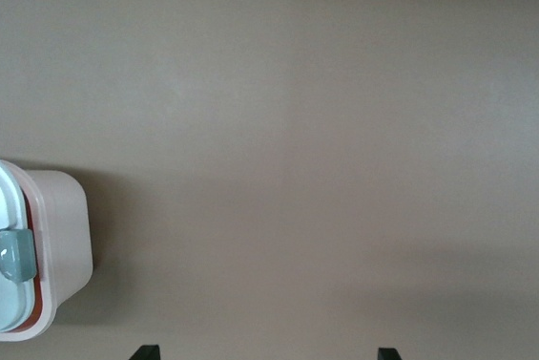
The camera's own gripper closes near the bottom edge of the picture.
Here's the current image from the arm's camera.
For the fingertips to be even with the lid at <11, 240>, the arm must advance 0.268 meters.
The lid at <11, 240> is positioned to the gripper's left.
